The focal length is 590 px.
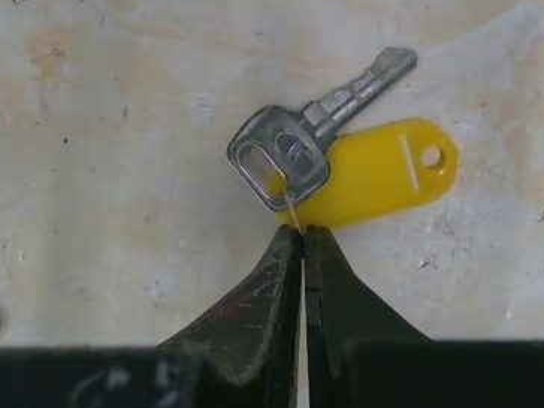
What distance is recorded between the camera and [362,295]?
0.319ft

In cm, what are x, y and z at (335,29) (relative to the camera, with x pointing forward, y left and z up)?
(14.3, -1.6, 4.4)

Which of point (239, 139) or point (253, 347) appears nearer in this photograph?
point (253, 347)

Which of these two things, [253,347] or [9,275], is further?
[9,275]

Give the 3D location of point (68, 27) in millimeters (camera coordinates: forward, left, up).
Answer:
(145, 50, 43)

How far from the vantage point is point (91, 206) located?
154mm

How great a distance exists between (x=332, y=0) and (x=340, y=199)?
0.050 meters

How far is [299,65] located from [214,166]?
3.4 cm

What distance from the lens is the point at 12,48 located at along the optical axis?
0.146 m

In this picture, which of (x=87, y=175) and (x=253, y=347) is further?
(x=87, y=175)

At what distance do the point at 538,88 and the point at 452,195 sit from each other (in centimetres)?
3.5

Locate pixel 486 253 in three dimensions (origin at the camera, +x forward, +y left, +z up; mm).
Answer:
(153, -57, -13)

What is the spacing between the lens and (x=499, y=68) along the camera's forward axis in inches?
5.64

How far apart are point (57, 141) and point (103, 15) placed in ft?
0.110

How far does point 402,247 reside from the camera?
15.4 cm

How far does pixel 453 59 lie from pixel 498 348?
123 millimetres

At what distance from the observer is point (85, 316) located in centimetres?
16.0

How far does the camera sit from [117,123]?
0.490ft

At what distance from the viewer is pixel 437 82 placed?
0.145 m

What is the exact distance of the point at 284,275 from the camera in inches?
4.21

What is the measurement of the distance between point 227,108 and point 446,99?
5.6cm
